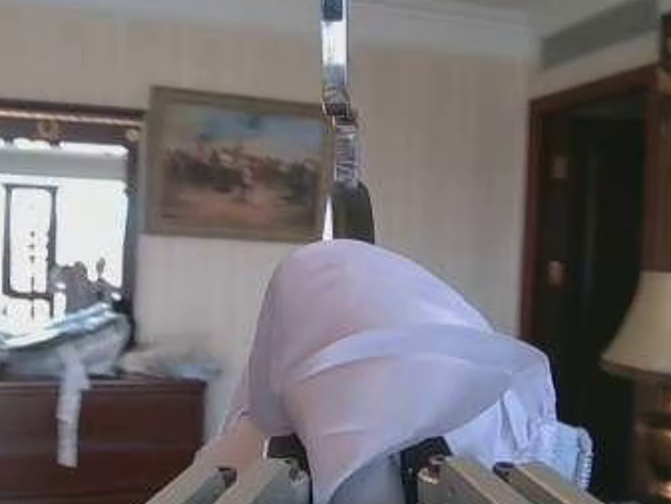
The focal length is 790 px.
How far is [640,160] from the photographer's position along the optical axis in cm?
371.7

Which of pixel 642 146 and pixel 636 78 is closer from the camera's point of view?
pixel 636 78

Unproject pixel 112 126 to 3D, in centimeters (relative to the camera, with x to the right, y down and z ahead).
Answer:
(-90.3, -50.7, 315.5)

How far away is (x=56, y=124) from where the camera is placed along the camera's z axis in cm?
307.9

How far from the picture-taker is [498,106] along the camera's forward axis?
380.7cm

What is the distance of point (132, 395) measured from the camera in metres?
2.759

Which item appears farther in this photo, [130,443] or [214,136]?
[214,136]

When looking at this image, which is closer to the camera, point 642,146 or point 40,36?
point 40,36

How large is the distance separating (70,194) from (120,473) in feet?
3.670

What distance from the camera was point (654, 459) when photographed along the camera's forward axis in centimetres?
250.1

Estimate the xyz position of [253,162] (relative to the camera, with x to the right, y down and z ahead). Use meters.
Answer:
(-0.354, -0.385, 3.392)

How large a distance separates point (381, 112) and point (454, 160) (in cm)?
42.6

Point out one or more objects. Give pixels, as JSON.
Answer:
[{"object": "hanger hook", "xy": [341, 24]}]

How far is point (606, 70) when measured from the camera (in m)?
3.286

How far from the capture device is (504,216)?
12.541 ft

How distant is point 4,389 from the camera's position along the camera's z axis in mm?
2612

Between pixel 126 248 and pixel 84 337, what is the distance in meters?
0.523

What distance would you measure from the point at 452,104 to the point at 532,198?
583 mm
